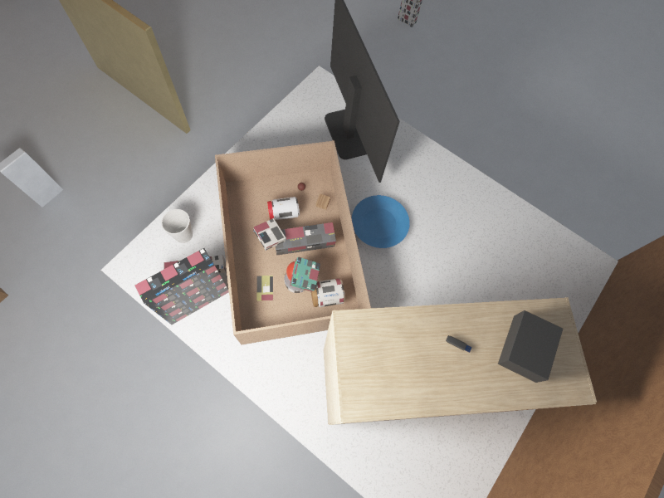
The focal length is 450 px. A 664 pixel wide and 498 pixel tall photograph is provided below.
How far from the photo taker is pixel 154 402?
2.081 meters

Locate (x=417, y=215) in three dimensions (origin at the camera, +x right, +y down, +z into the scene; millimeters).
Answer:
(309, -122, 1621)

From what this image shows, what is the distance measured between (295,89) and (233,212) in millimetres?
598

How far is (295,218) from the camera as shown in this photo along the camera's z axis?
158.6cm

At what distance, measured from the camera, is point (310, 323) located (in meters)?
1.302

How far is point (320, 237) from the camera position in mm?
1488

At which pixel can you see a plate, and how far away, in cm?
(380, 222), 159.9 cm

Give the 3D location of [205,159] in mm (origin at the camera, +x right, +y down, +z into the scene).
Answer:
(-730, -515, 2580)

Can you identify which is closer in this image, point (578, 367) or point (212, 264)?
point (578, 367)

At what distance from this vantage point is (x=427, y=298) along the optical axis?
59.31 inches

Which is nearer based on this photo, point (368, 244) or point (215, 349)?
point (215, 349)

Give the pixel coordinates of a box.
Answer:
[530, 346]

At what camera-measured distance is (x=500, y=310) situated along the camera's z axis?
3.178ft

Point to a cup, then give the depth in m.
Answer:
[178,224], 1.527 m

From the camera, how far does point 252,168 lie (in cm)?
156.9

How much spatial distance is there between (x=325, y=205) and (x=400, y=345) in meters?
0.769

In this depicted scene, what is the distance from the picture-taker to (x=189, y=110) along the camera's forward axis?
8.859 ft

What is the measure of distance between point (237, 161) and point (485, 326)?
97.4 cm

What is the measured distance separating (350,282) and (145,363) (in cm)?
122.7

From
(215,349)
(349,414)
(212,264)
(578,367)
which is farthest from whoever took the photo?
(215,349)
